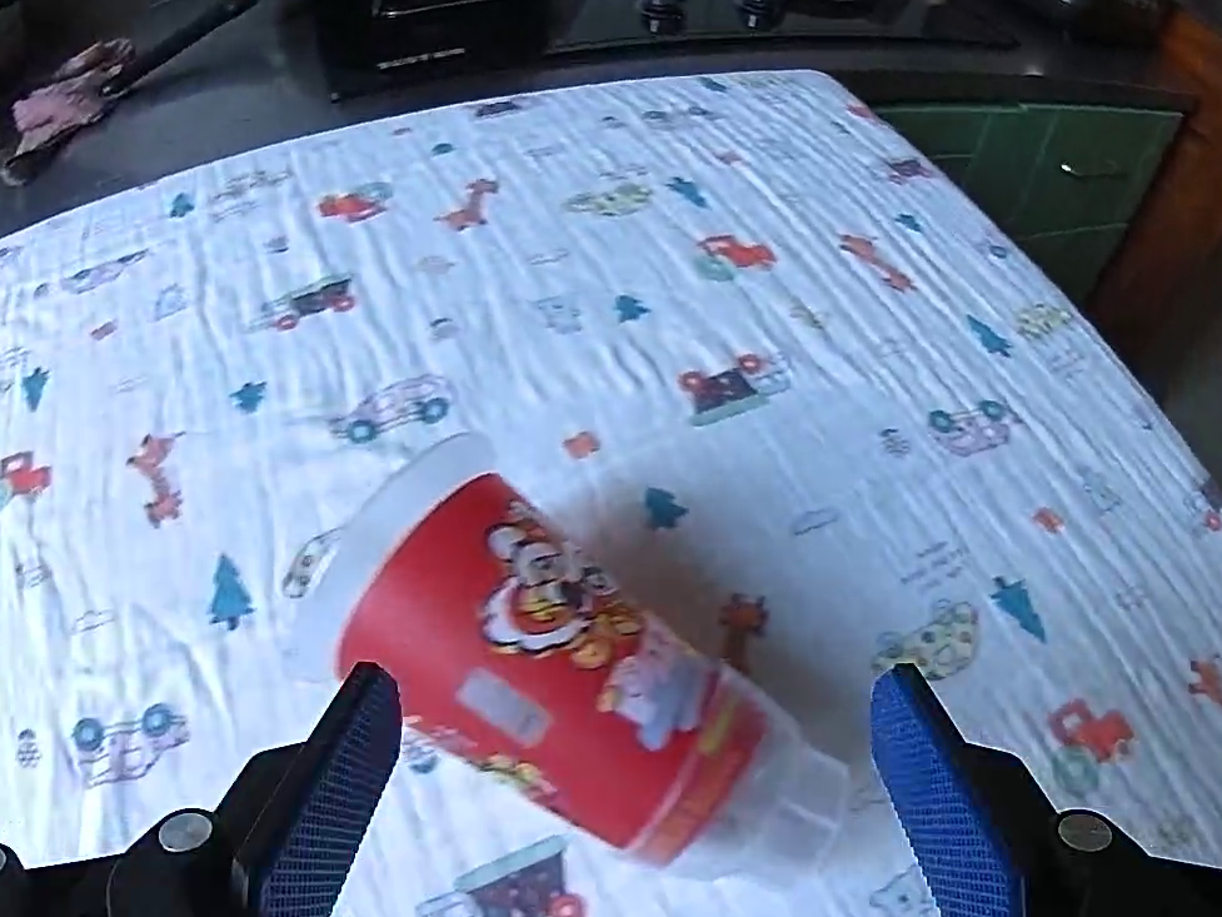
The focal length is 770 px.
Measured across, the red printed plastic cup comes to 59 millimetres.
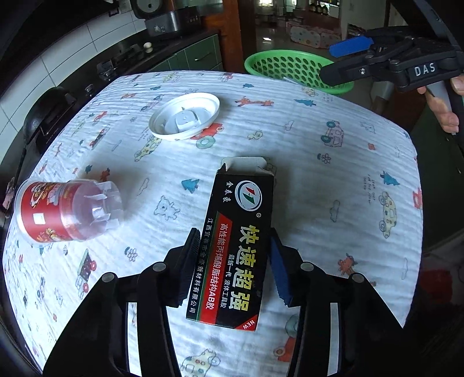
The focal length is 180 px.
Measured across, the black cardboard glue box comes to 42 millimetres.
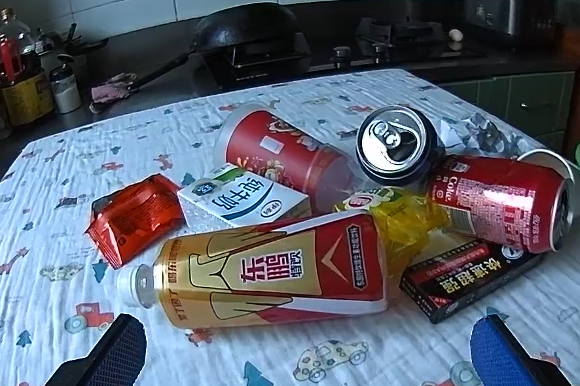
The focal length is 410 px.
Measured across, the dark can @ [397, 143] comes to 63 millimetres.
